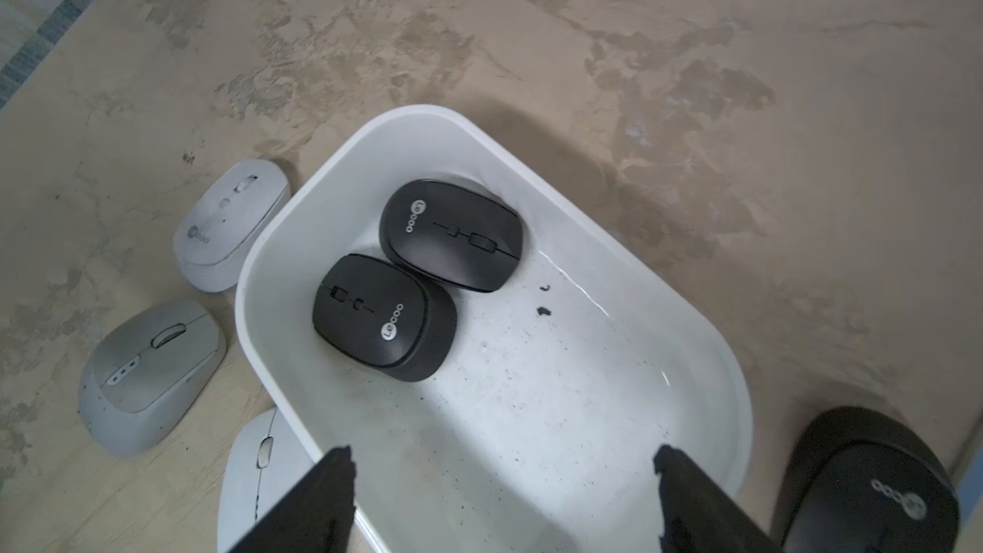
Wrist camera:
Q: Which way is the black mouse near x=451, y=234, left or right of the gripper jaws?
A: left
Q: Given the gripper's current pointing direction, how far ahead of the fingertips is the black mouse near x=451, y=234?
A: 16.0 cm
